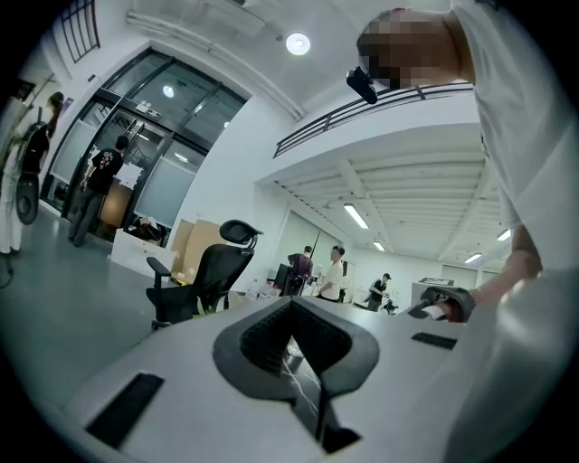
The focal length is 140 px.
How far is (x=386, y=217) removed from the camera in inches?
118.07

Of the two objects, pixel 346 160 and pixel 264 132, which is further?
pixel 264 132

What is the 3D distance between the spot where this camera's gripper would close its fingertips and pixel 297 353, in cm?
51.4

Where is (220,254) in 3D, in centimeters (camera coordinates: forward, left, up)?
(71.3, 39.2, -13.1)

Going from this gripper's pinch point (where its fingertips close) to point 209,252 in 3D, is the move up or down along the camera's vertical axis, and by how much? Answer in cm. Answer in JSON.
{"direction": "down", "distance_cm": 5.9}

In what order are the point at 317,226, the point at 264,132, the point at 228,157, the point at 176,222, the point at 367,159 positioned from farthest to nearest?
the point at 317,226
the point at 264,132
the point at 228,157
the point at 176,222
the point at 367,159

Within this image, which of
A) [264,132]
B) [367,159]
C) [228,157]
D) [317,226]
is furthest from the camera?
[317,226]

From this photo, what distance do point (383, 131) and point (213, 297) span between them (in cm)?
207.2

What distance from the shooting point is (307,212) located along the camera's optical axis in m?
4.259

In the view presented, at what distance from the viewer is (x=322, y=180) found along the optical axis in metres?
2.625

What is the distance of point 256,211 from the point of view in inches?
125.77

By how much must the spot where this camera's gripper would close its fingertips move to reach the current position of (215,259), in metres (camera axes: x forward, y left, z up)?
(0.590, 0.423, -0.107)

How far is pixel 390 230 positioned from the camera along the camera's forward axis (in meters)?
3.551

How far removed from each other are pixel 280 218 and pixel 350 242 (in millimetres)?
3839

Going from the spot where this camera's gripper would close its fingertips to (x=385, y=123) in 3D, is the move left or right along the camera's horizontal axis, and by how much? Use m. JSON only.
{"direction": "right", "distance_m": 0.981}

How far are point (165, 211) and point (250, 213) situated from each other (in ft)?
6.074

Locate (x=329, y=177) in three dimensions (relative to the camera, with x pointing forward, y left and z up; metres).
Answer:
(2.448, -0.752, 1.022)

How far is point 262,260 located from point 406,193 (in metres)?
3.432

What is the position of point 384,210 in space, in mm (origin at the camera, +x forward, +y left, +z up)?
(2743, -2162, 481)

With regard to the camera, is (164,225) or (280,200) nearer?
(164,225)

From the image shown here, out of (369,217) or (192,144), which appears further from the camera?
(369,217)

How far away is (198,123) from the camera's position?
236.5 centimetres

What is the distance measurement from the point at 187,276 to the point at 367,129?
346.7 cm

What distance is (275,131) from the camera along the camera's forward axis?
10.733 ft

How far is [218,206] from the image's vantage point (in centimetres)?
264.6

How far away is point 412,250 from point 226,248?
240.98 inches

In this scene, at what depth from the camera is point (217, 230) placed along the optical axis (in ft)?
8.538
